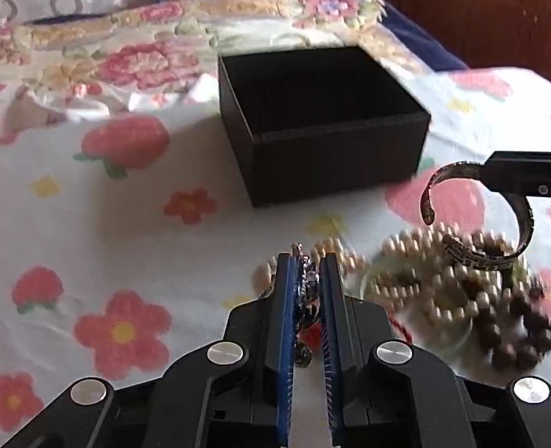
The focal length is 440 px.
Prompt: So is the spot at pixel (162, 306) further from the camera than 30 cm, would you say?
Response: nope

